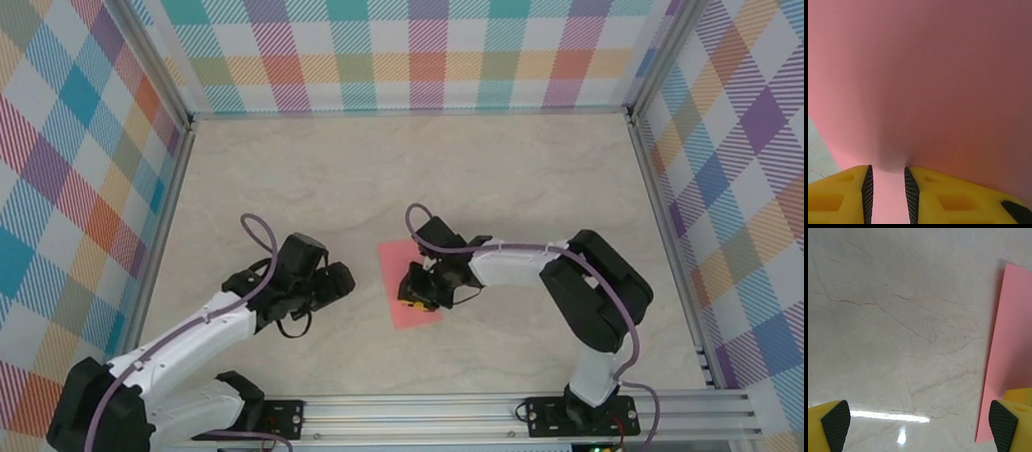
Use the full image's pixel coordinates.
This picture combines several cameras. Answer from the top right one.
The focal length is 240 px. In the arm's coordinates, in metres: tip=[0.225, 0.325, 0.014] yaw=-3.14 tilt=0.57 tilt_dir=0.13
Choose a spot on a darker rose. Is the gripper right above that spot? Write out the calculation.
Darker rose: at (938, 51)
Going straight down, the gripper lands at: (894, 171)
Gap right in the image ≈ 0.014 m
Gap up in the image ≈ 0.055 m
Image right, in the arm's axes = (cos(yaw), sin(yaw)) = (cos(-3.14), sin(-3.14)) = (-1.000, -0.002)
Image up, in the arm's axes = (-sin(yaw), cos(yaw)) = (0.002, -1.000)
Move = gap right × image right + gap up × image up = 0.014 × (-1.000, -0.002) + 0.055 × (0.002, -1.000) = (-0.014, -0.055) m
Goal = tip + move = (0.225, 0.325) + (-0.014, -0.055) = (0.211, 0.270) m
Length of the move = √((-0.014)² + (-0.055)²) = 0.057 m
Lined up (within 0.02 m)? 0.057 ≥ 0.02, so no
